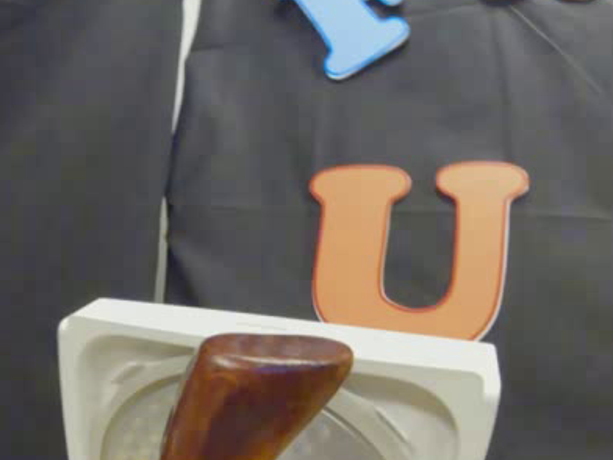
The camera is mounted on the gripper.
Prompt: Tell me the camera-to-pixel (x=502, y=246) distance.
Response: approx. 60.0 centimeters

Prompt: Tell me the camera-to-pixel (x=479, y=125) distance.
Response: approx. 65.8 centimeters

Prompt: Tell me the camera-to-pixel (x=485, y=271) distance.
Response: approx. 60.0 centimeters

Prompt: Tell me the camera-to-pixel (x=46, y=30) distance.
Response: approx. 81.5 centimeters

